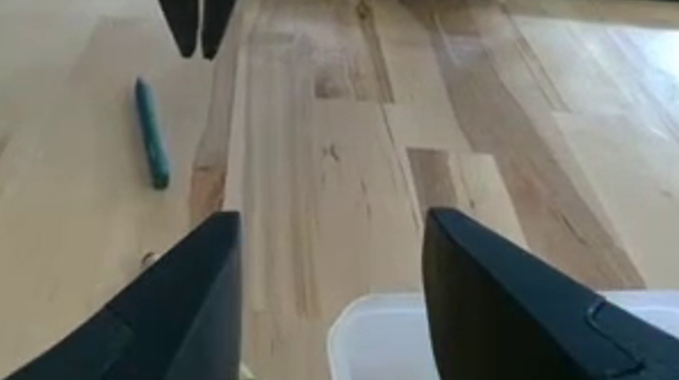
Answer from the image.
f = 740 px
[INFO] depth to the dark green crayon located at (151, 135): 0.340 meters
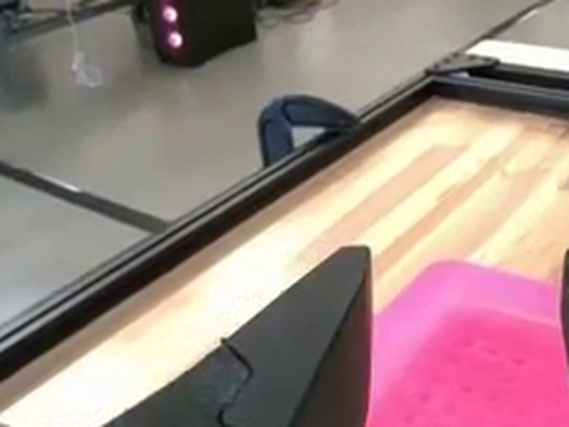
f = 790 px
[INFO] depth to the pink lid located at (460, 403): 0.436 meters
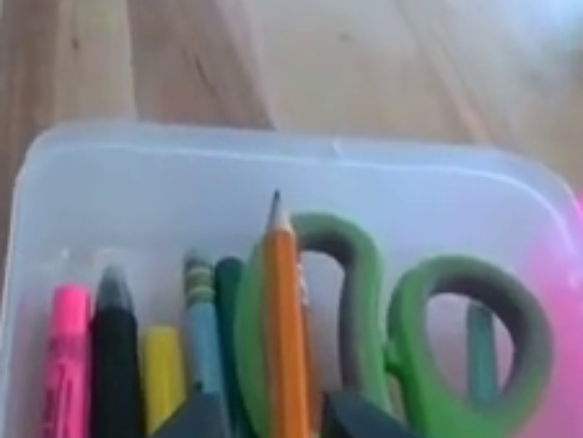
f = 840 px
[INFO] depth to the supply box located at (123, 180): 0.208 meters
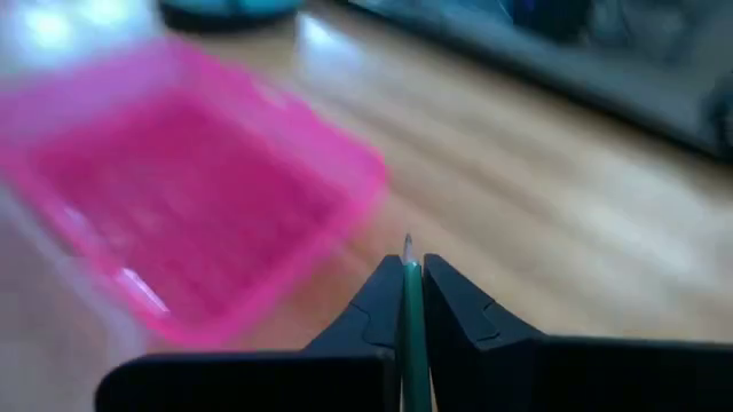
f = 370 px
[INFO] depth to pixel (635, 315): 0.194 meters
